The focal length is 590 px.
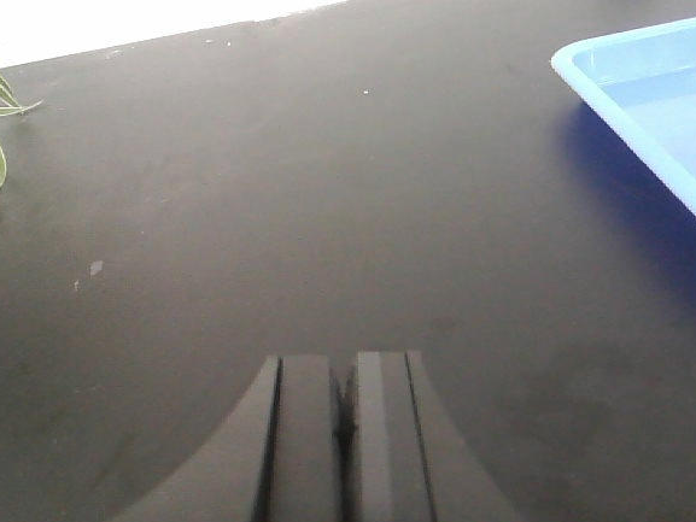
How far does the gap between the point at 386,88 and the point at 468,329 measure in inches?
11.86

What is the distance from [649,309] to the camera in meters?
0.278

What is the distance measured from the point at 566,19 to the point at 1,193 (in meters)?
0.536

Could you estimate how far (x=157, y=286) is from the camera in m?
0.358

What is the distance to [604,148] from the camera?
0.385 metres

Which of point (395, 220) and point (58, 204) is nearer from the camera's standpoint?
point (395, 220)

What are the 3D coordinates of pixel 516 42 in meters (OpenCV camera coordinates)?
(0.157, -0.204, 0.551)

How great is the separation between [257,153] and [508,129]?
193 millimetres

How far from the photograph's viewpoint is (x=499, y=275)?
312 millimetres

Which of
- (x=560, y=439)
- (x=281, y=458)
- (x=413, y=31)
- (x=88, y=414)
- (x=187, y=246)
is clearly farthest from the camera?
(x=413, y=31)

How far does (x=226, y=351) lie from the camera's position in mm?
306

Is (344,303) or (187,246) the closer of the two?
(344,303)

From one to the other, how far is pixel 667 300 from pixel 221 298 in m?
0.229

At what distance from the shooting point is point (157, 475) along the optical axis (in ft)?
0.839

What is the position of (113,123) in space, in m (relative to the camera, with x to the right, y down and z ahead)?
(-0.226, -0.133, 0.570)

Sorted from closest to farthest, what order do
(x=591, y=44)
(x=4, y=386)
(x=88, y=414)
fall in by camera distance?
(x=88, y=414), (x=4, y=386), (x=591, y=44)

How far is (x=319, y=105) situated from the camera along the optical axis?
20.51 inches

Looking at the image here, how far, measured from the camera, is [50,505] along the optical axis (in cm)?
25.5

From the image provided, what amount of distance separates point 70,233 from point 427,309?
272 mm

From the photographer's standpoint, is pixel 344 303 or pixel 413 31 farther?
pixel 413 31

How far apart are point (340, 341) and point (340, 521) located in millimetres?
223

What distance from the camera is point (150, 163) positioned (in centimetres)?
49.0

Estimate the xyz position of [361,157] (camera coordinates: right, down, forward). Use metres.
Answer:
(0.010, -0.077, 0.435)
